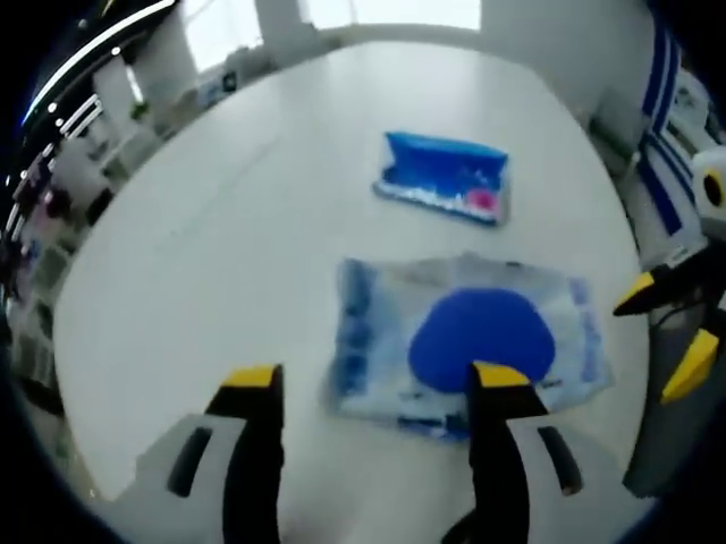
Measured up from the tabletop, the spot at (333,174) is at 0 inches.
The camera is 6 inches above the tabletop.
